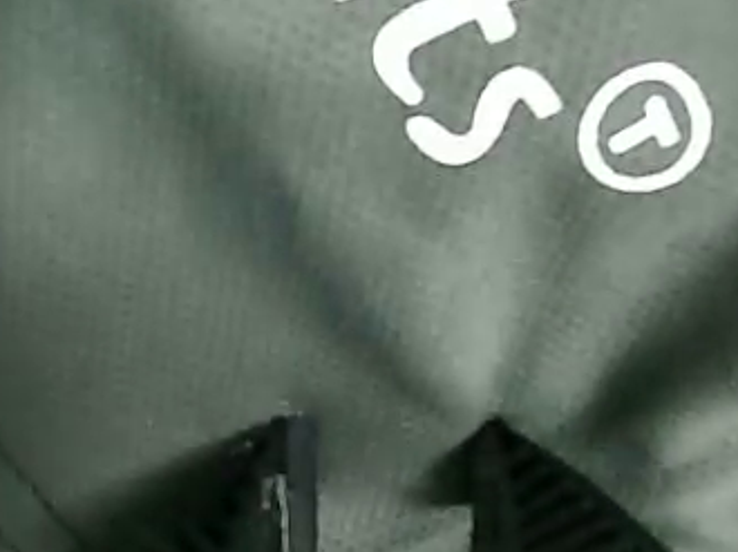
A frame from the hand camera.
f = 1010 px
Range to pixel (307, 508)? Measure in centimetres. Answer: About 11.7cm.
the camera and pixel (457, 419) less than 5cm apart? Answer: No.
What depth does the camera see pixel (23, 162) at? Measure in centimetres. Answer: About 9.9cm.
